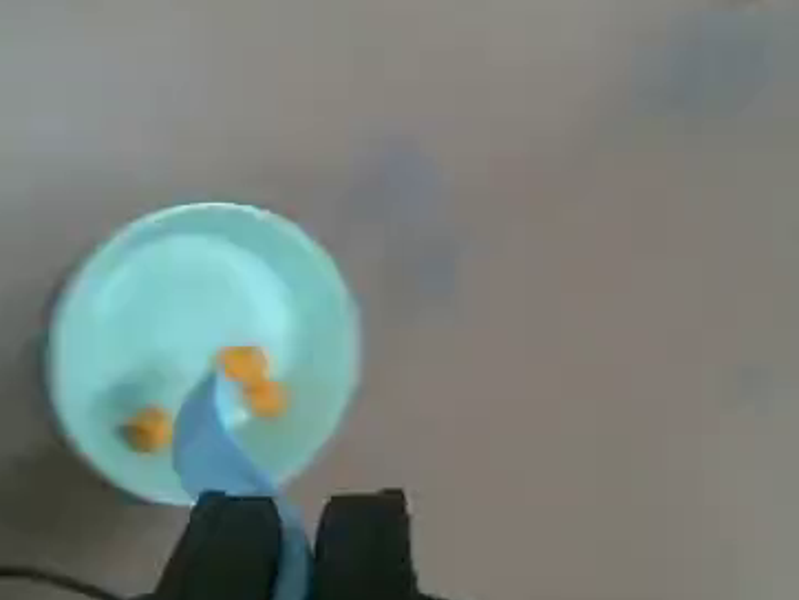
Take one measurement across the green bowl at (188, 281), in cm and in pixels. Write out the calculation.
Real size ≈ 12.2 cm
Edges: (49, 382), (359, 318)
Size in the image = √((359 - 49)² + (382 - 318)²) = 317 px
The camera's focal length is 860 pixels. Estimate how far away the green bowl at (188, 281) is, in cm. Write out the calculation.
Distance from the camera = focal length · real size / size in the image = 860 · 12.2 / 317 = 33.1 cm
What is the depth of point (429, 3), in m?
0.409
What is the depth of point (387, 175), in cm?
40.5
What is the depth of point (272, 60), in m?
0.380
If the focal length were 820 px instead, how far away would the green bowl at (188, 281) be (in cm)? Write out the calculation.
Distance from the camera = focal length · real size / size in the image = 820 · 12.2 / 317 = 31.6 cm
